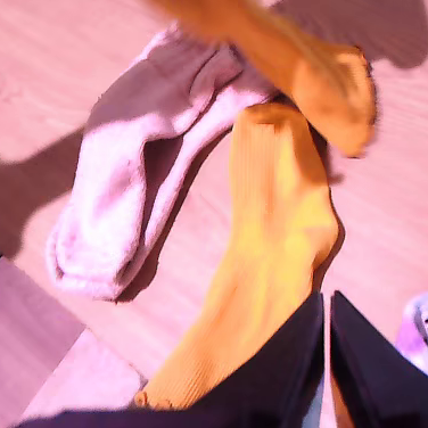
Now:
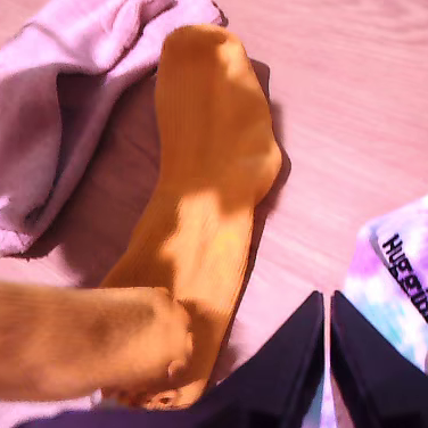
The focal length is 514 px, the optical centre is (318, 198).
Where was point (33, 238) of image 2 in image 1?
[122, 288]
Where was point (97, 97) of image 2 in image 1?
[175, 158]
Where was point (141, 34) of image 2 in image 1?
[214, 100]
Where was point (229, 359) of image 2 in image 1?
hidden
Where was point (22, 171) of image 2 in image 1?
[113, 227]
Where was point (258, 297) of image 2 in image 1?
hidden
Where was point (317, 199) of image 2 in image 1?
[367, 269]
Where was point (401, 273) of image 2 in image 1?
out of view
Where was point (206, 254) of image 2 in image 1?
[269, 313]
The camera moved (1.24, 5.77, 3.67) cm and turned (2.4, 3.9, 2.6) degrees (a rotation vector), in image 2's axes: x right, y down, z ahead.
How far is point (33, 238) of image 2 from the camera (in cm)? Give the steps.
In image 1: (122, 288)
Lens distortion: small
Corrected for the turn = (122, 288) rotated by (-2.4, -3.9, -2.6) degrees = (84, 323)
Shift in y = 323 - 238 = 85 px
Pixels from centre = 323 - 198 = 125 px
Depth = (focal length * move down - pixels from centre * move ahead) / shift = (514 * 5.77 - 125 * 3.67) / 85 = (2965.78 - 458.75) / 85 = 2507.03 / 85 = 29.5 cm
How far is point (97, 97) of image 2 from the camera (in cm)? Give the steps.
In image 1: (175, 158)
Lens distortion: small
Corrected for the turn = (175, 158) rotated by (-2.4, -3.9, -2.6) degrees = (136, 186)
Shift in y = 186 - 97 = 89 px
Pixels from centre = 186 - 198 = -12 px
Depth = (focal length * move down - pixels from centre * move ahead) / shift = (514 * 5.77 - (-12) * 3.67) / 89 = (2965.78 - (-44.04)) / 89 = 3009.82 / 89 = 33.8 cm
